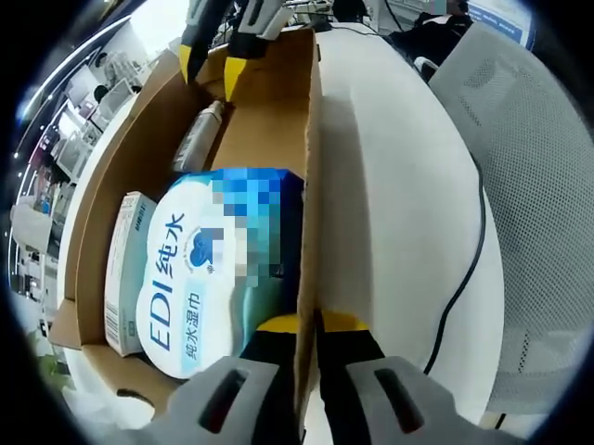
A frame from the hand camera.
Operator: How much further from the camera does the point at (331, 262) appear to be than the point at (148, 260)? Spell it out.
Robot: Forty-six millimetres.
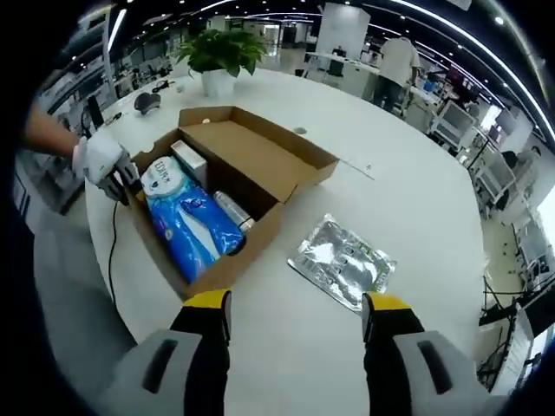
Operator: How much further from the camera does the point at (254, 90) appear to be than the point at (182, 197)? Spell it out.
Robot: Four hundred seventeen millimetres.
